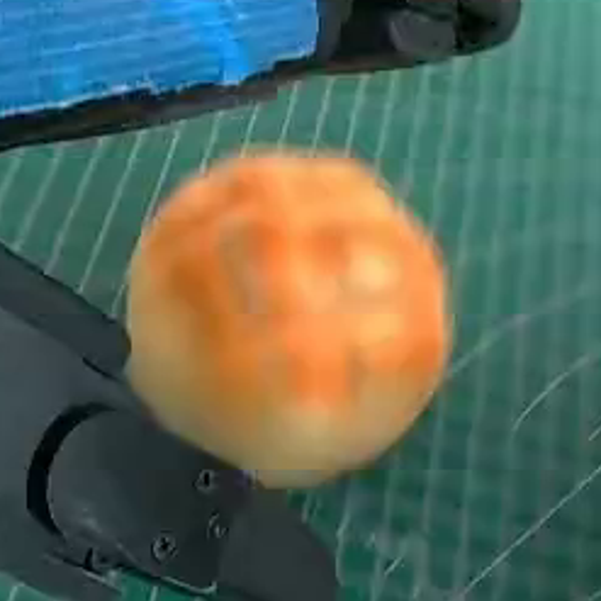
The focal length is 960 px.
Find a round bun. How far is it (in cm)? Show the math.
Position in the image: (290, 290)
Endpoints: (288, 152), (288, 485)
Span in the image = 485 - 152 = 333 px
True span ≈ 7.1 cm
Distance from the camera = focal length × true span / span in the image = 960 × 7.1 / 333 = 20.5 cm
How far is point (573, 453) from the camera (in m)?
0.243
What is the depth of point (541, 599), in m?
0.221
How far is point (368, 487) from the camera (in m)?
0.227
